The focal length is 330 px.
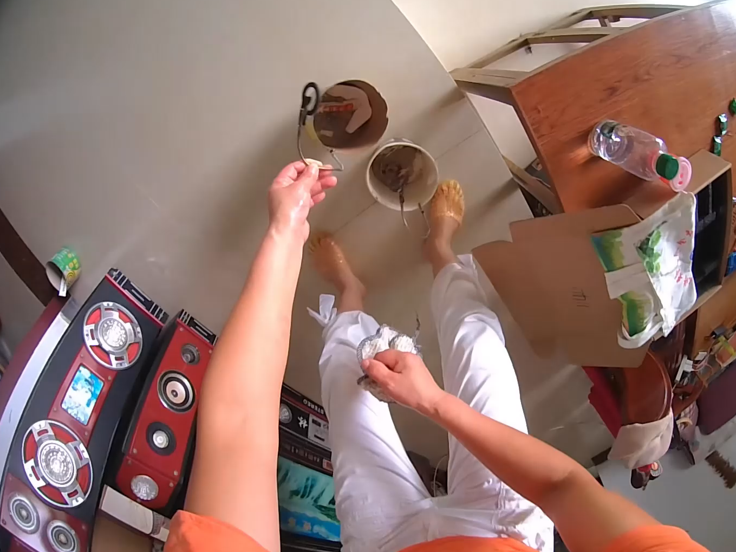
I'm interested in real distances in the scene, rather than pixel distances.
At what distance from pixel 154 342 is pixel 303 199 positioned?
807 mm

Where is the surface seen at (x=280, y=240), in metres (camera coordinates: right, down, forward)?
(-0.098, -0.039, 0.363)

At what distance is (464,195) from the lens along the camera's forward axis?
806mm

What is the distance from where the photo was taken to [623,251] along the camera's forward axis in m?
0.425

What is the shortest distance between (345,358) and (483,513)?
1.199ft

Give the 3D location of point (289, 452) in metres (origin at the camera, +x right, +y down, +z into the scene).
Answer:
(-0.291, 0.608, 1.023)

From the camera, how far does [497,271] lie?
635mm

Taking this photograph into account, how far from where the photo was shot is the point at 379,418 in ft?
1.796

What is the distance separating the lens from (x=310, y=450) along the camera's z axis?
108.0cm

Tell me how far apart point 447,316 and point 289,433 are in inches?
31.46

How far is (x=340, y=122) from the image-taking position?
65.4 cm

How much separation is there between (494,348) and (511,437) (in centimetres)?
21.3

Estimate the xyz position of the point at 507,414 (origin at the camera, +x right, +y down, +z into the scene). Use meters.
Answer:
(0.228, 0.233, 0.485)

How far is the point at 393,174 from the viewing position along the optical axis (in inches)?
30.14

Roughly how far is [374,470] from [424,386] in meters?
0.200

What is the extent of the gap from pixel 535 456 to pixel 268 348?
32.0 centimetres

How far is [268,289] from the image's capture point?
0.335 meters

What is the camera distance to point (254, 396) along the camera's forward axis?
279 mm
